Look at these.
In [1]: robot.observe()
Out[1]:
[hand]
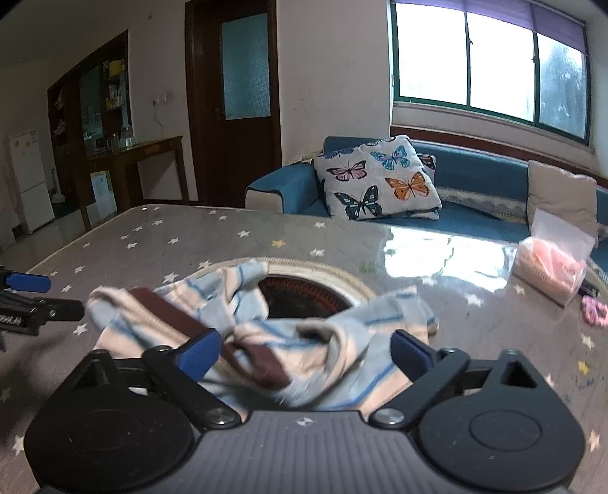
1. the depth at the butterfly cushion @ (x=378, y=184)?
Approximately 144 centimeters
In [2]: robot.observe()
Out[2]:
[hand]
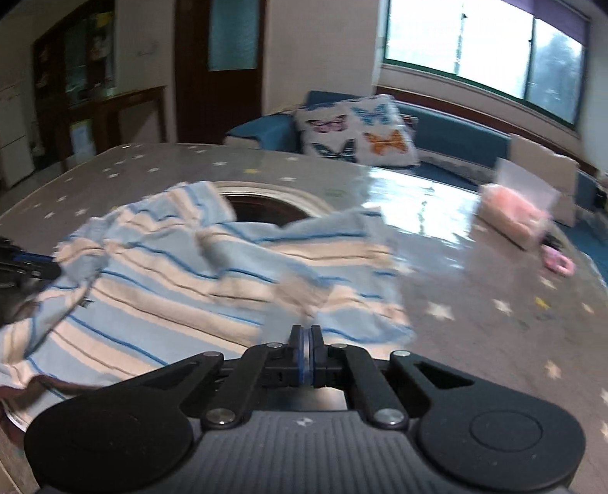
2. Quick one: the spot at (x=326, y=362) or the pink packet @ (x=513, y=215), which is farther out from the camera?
The pink packet @ (x=513, y=215)
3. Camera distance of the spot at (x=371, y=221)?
Approximately 28 centimeters
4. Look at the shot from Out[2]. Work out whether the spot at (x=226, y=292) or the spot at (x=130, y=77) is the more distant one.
The spot at (x=130, y=77)
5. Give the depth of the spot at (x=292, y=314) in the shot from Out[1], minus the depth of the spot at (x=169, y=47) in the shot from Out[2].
-151 centimeters
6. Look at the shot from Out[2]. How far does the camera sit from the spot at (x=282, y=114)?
Approximately 162 centimeters
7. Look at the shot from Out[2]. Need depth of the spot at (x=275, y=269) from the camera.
Approximately 24 centimeters
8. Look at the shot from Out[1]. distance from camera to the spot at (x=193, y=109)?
Approximately 216 centimeters
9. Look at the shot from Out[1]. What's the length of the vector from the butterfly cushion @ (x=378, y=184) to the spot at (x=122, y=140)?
Approximately 225 centimeters
